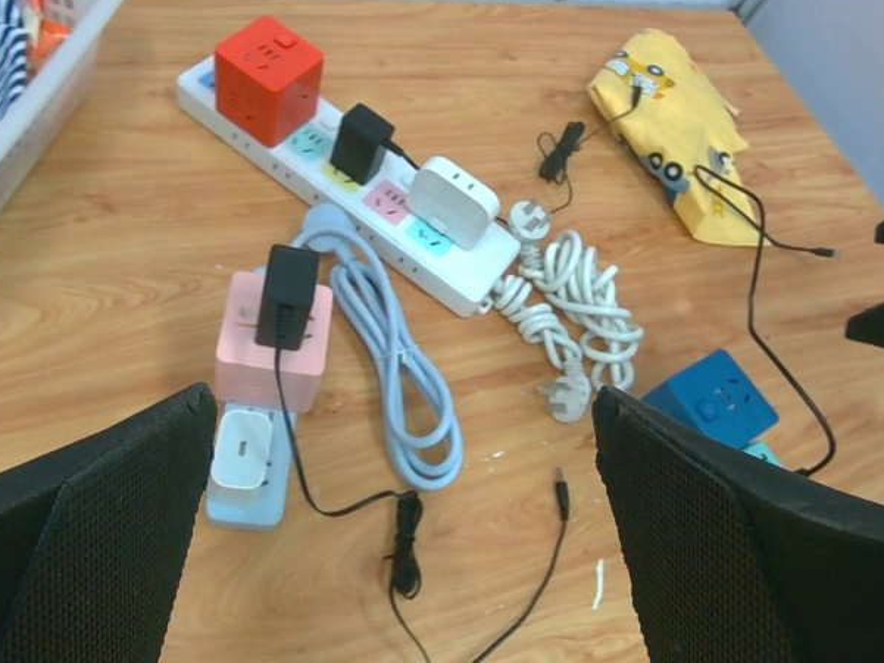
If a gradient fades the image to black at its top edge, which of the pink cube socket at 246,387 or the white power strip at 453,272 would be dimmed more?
The white power strip
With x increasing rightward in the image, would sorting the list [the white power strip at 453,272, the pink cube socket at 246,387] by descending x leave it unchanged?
Yes
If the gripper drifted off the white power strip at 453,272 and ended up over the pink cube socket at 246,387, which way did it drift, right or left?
Left
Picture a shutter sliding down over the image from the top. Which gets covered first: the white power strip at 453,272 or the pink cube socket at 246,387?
The white power strip
